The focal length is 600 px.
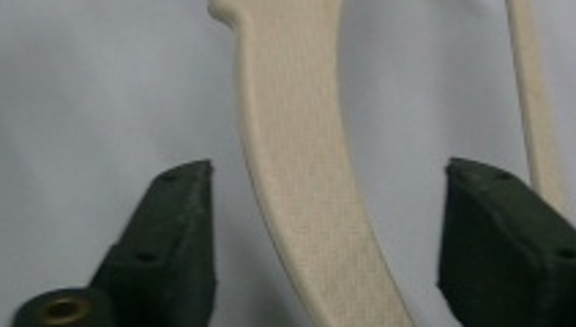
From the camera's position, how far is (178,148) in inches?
5.53

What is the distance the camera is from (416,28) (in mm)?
168

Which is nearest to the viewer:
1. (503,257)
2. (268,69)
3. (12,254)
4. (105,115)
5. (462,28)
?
(503,257)

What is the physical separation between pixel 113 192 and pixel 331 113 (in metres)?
0.06

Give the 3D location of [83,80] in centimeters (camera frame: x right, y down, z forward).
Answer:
(-5.1, -2.1, 14.9)

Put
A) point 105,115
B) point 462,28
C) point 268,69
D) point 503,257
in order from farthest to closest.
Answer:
point 462,28 → point 105,115 → point 268,69 → point 503,257

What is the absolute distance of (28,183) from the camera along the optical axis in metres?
0.13

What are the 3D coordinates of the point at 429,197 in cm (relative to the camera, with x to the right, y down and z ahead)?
(3.3, 0.8, 14.0)

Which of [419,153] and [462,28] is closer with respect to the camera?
[419,153]

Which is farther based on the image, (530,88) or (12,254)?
(530,88)

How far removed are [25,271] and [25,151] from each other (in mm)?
30

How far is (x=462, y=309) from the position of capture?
0.294 feet

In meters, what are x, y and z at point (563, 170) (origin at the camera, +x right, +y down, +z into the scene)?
(0.068, 0.002, 0.147)

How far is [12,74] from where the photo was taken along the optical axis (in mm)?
148

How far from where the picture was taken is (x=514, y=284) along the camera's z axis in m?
0.07

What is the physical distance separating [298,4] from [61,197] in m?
0.07

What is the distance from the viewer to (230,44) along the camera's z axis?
159 millimetres

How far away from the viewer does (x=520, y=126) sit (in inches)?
6.05

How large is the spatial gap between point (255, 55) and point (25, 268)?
0.221 ft

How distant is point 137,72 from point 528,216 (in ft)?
0.35

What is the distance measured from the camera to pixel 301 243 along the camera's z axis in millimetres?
90

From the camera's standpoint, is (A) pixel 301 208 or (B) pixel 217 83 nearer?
(A) pixel 301 208

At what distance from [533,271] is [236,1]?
6.4cm
